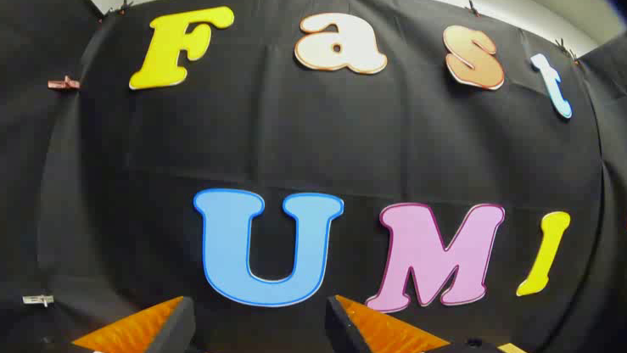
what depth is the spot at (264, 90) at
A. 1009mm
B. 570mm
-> B
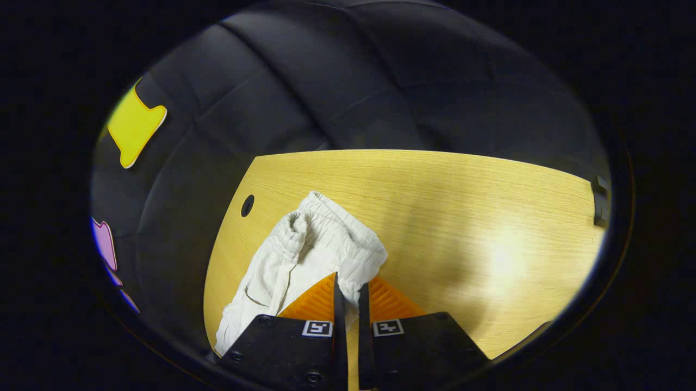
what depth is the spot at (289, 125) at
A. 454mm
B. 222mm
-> A
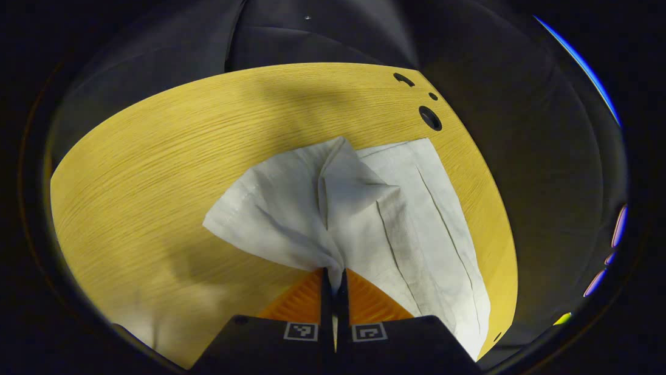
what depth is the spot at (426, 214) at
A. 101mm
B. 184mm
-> B
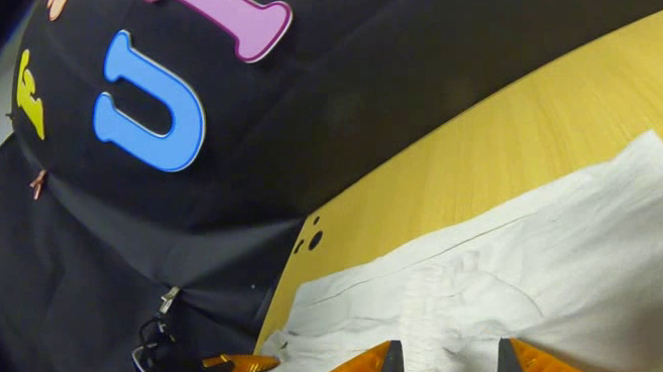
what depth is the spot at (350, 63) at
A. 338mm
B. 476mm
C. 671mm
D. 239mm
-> B
